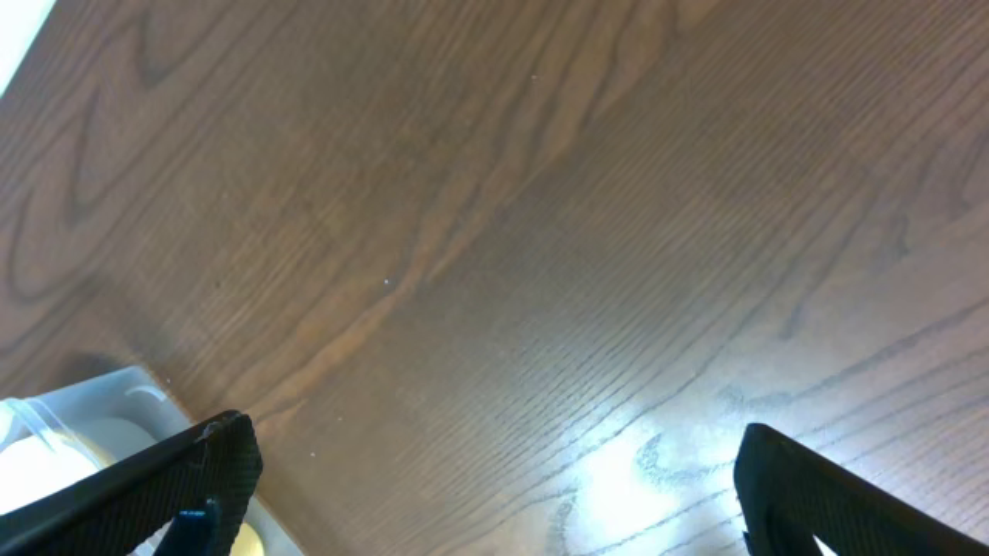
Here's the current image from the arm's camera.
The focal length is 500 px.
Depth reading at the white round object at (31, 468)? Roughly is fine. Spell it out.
fifteen inches

